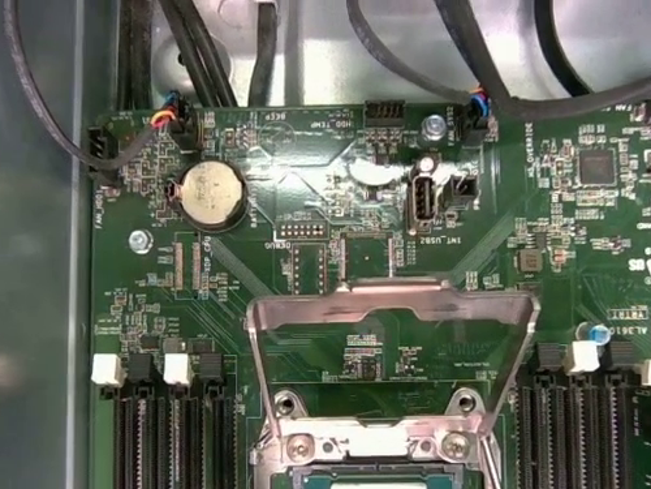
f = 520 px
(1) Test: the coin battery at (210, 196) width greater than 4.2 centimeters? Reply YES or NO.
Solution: NO
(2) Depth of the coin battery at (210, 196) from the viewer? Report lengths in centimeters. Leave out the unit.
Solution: 15.9
